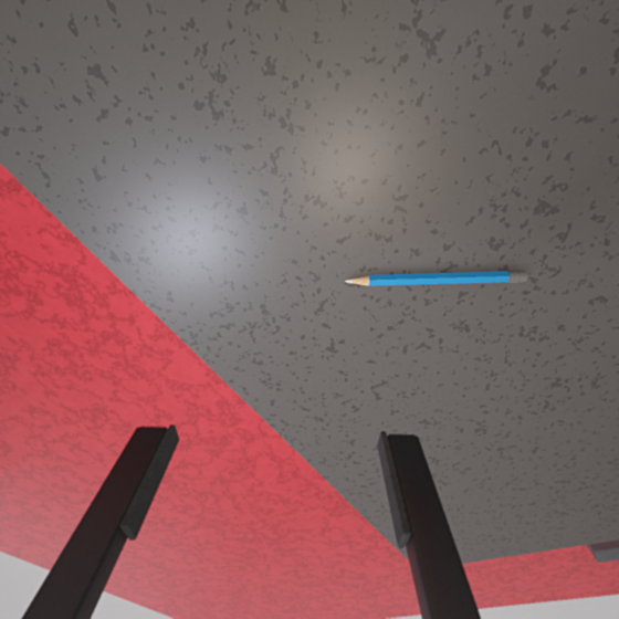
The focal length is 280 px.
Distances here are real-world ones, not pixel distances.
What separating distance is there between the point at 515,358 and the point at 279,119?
0.280 m

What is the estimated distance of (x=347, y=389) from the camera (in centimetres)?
29.5

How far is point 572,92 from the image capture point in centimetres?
16.3

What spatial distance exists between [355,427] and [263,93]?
1.040ft

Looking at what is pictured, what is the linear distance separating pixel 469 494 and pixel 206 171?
49.2 cm

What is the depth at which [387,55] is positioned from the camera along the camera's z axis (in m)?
0.158

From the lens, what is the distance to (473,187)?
191mm

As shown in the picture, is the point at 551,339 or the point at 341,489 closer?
the point at 551,339

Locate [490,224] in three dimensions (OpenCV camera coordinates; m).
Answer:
(0.129, -0.060, 0.203)

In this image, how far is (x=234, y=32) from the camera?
156mm

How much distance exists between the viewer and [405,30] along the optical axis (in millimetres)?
153

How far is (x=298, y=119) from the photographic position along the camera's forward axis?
0.176 m

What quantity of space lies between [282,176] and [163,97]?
0.083 meters

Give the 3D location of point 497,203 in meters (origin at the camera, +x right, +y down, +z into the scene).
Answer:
(0.130, -0.073, 0.196)

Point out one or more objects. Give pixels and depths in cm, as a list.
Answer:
- pencil [442,277]: 21.7 cm

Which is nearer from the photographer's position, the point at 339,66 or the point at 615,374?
the point at 339,66

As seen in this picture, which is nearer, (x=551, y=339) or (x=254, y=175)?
(x=254, y=175)

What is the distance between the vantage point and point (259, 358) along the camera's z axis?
0.914 feet
